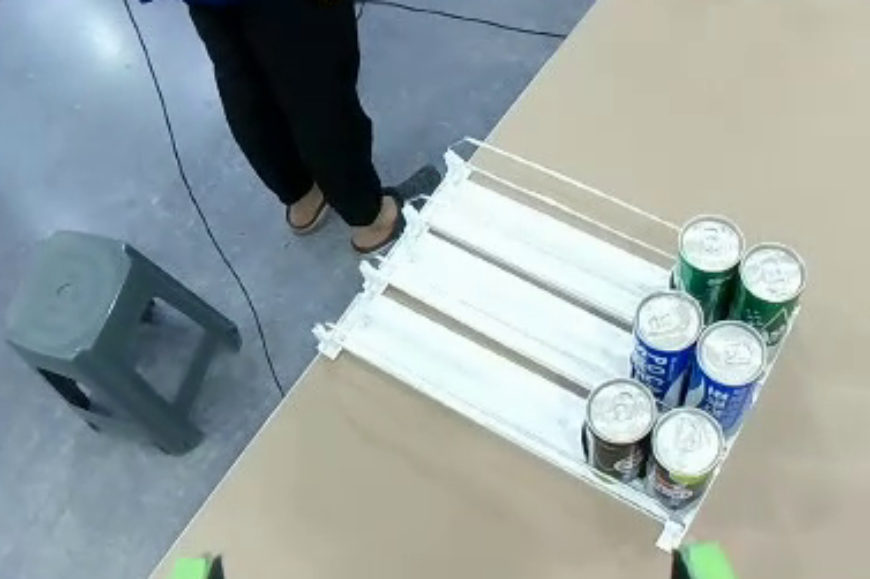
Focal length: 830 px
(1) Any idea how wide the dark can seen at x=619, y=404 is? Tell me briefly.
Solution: The width across the dark can seen at x=619, y=404 works out to 1.8 inches.
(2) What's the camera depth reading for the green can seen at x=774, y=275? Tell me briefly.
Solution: The camera is separated from the green can seen at x=774, y=275 by 23.6 inches.
